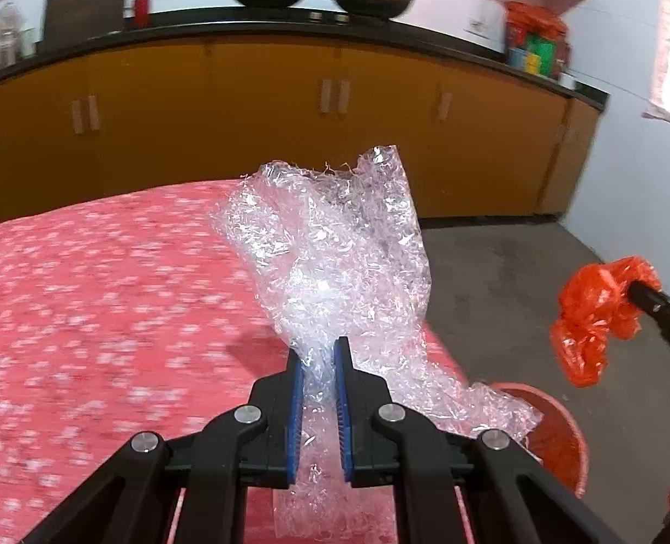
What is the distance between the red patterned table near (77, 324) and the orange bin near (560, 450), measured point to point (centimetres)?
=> 71.7 centimeters
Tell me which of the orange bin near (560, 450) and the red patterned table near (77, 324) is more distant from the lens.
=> The orange bin
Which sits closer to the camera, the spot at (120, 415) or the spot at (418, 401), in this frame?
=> The spot at (418, 401)
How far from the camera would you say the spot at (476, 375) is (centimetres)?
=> 85.6 centimeters
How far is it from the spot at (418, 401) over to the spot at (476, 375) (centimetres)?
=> 84.0 centimeters
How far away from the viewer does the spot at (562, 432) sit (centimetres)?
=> 44.9 centimeters
